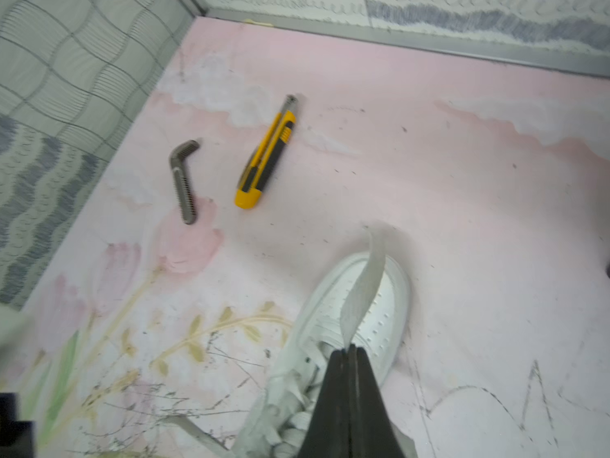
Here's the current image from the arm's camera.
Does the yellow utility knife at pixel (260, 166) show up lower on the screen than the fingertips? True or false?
False
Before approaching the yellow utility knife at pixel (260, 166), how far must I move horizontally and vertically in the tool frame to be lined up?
4.4 in left, then 1.1 in down
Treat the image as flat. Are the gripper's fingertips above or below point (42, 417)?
Above
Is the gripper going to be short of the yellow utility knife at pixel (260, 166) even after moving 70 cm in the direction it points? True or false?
False
